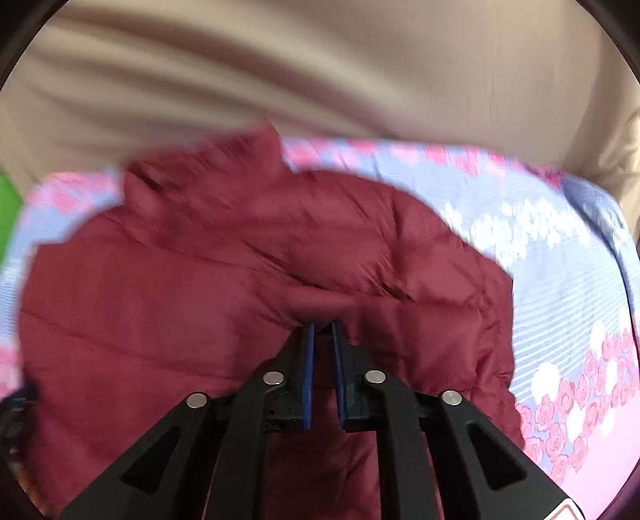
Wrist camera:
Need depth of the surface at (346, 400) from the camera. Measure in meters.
I'd estimate 0.068 meters.
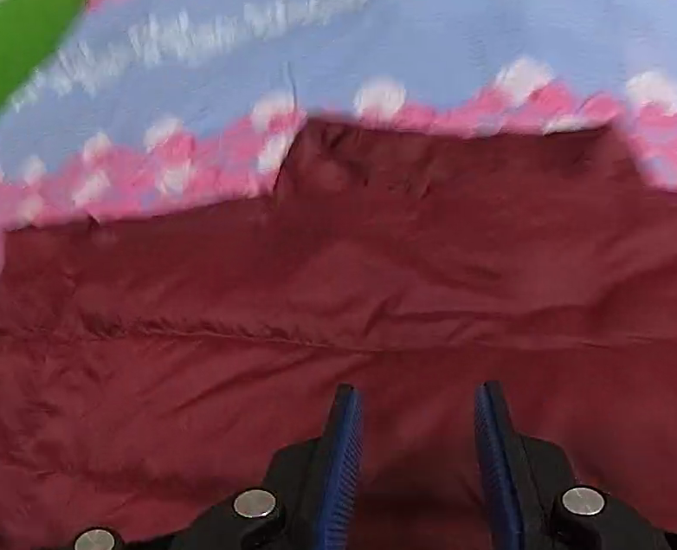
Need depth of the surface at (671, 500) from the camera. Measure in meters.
I'd estimate 0.137 meters.
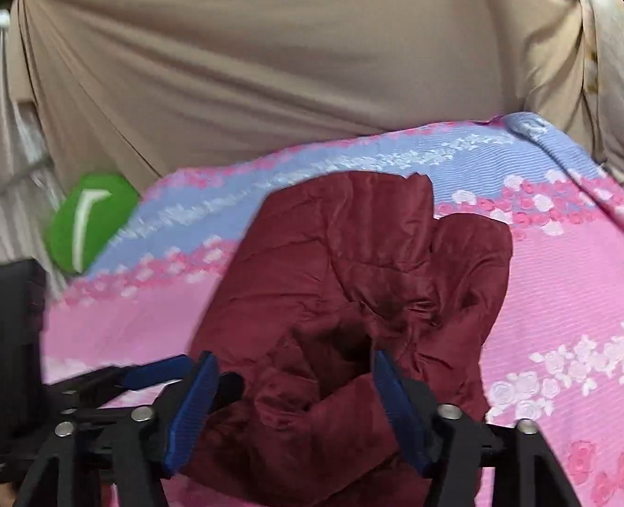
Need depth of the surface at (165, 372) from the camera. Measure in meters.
I'd estimate 0.175 meters.
